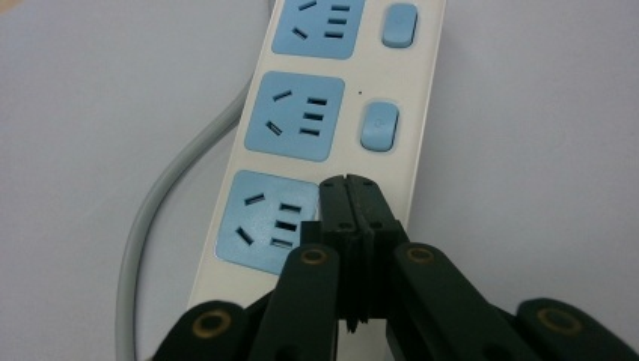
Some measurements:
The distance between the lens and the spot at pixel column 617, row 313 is 4.5 in.
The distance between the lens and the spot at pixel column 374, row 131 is 4.6 in.
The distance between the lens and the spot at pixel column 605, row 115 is 5.2 in.
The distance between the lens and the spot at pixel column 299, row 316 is 2.2 in.
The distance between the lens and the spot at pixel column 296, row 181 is 4.7 in.
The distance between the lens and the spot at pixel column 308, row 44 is 5.2 in.
